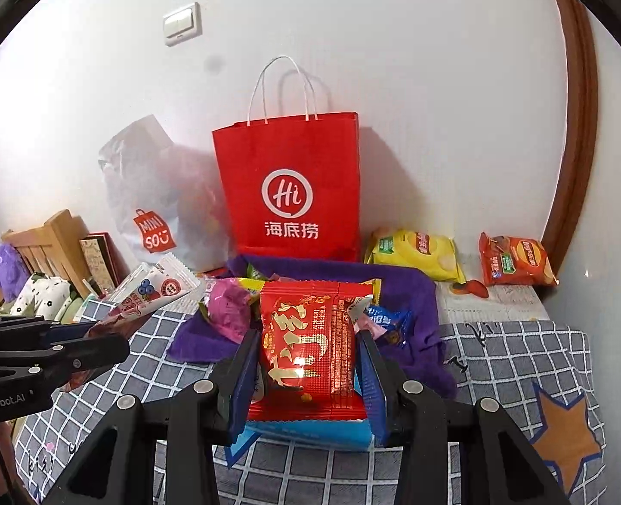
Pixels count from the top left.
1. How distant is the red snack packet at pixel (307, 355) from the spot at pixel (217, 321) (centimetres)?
28.2 cm
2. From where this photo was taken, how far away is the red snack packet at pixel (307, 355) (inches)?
3.8 in
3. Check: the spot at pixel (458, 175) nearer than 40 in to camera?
yes
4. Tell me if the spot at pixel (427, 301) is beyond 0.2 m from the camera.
yes
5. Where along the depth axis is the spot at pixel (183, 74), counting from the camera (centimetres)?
40.0 cm
